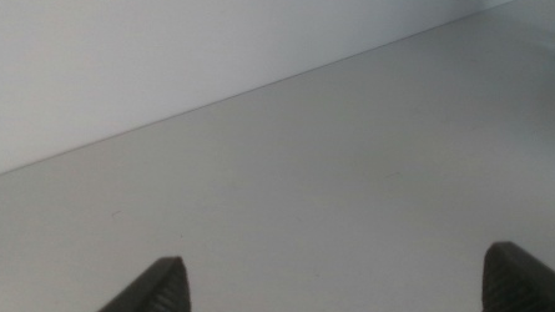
Measured in 3D, the distance from pixel (x=176, y=166) to pixel (x=403, y=277) is 27.4 cm.
The camera is separated from pixel (x=40, y=9) by 54.4 cm.
Between pixel (x=147, y=161) and pixel (x=403, y=277), the one closer to the camera is pixel (x=403, y=277).
The camera is separated from pixel (x=176, y=166) by 61.8 cm.
